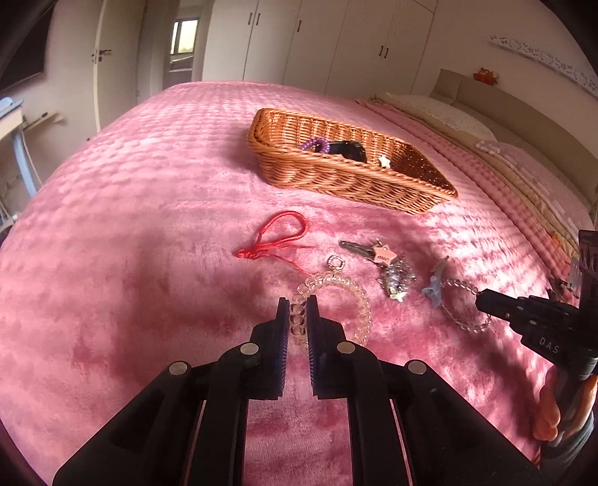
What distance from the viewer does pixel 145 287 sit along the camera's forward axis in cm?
13.9

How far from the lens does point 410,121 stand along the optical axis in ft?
3.299

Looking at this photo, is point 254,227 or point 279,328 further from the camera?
point 254,227

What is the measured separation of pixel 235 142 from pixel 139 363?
0.335m

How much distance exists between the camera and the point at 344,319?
0.159m

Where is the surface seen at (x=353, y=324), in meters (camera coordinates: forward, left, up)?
(0.158, -0.040, -0.056)

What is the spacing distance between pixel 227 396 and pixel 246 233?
0.517 ft

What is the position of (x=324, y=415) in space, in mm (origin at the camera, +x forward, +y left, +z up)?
(107, -15, -98)

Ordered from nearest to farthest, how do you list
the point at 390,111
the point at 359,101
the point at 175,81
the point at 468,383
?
the point at 468,383, the point at 390,111, the point at 359,101, the point at 175,81

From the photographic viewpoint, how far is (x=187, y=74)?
2.887 meters

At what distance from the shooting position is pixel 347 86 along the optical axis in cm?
177.0

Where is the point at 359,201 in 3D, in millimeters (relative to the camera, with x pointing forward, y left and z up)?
(290, -80, 60)

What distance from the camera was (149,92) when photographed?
2.348 m

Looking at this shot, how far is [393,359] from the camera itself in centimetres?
14.1

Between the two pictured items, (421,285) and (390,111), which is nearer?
(421,285)

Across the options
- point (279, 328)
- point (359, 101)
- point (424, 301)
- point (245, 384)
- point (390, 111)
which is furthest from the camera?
point (359, 101)

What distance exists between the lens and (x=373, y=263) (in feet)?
0.694

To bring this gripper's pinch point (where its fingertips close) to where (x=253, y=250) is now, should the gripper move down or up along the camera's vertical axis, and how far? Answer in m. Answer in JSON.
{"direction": "up", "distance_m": 0.032}

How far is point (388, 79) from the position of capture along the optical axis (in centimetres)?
174.7

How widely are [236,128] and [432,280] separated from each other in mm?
409

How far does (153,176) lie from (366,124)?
2.340ft

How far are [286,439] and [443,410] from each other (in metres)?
0.089

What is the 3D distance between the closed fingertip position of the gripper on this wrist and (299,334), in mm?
18

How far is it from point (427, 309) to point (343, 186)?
0.555ft

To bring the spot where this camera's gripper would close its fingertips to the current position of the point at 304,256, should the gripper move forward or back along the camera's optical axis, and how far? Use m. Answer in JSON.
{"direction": "forward", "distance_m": 0.067}

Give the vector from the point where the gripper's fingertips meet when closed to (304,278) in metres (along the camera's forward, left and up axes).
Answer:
(0.049, -0.004, 0.010)

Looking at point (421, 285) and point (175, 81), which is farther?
point (175, 81)
